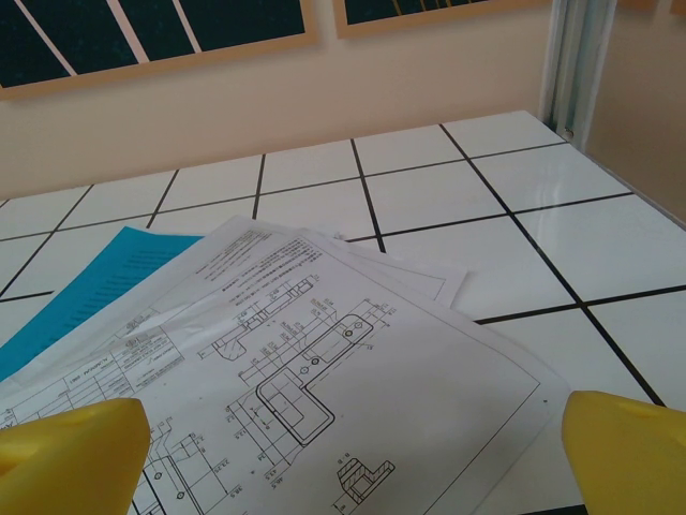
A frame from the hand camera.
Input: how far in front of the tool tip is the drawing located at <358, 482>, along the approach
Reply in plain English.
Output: In the pointing direction, the distance still to close between the jaws and the drawing located at <358, 482> is 5.0 centimetres.
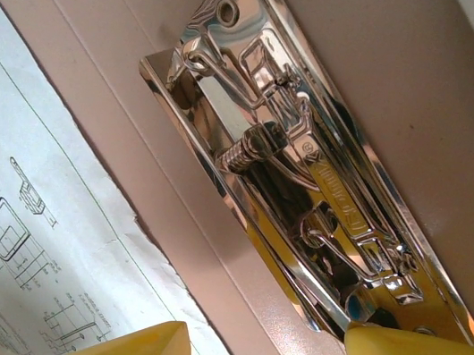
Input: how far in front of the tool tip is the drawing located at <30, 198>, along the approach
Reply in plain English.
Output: In the pointing direction, the distance still to close between the jaws and the drawing located at <30, 198> is 6.3 centimetres.
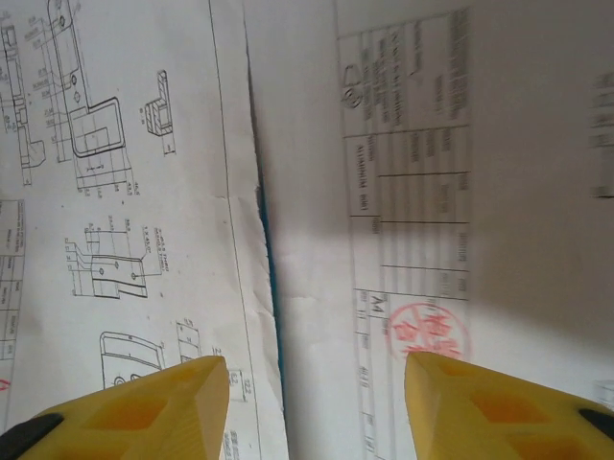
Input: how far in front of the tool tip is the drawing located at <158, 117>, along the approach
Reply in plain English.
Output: In the pointing direction, the distance still to close between the jaws and the drawing located at <158, 117> is 8.6 centimetres.
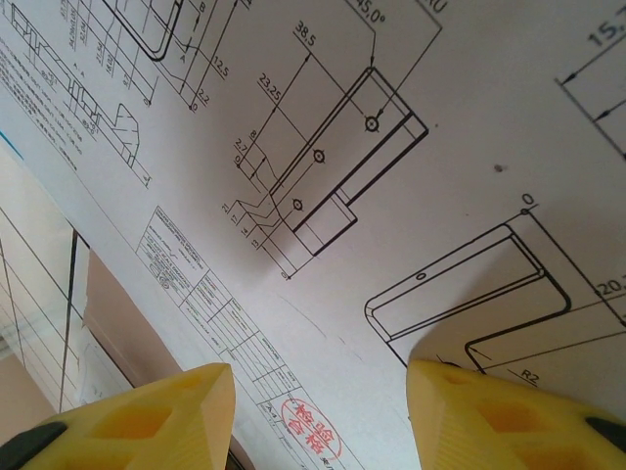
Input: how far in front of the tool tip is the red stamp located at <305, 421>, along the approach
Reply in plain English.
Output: In the pointing direction, the distance still to close between the jaws and the red stamp located at <305, 421> is 2.0 centimetres.
